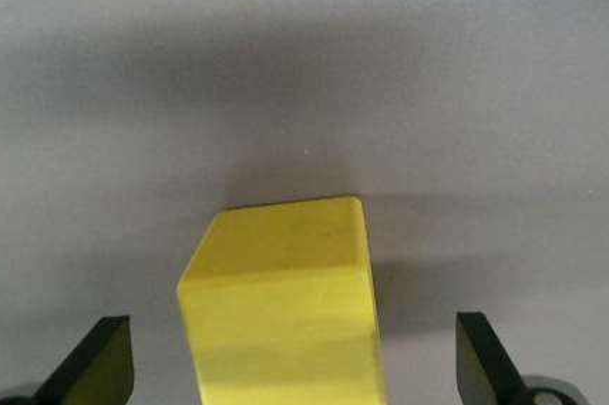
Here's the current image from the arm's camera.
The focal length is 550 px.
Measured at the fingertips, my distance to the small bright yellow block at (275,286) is 29 mm.
